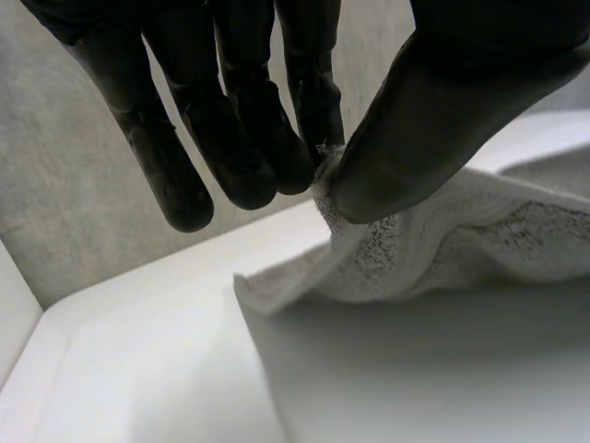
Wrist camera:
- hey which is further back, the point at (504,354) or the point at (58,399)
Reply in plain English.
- The point at (58,399) is further away.
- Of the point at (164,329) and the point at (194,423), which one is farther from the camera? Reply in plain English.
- The point at (164,329), I'd say.
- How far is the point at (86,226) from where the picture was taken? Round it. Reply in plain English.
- About 0.62 metres.
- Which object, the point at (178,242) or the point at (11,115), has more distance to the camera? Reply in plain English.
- The point at (178,242) lies farther out.
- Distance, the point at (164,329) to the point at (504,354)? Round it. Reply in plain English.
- The distance is about 0.36 metres.
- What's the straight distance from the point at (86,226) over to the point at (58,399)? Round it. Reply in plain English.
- It's about 0.33 metres.
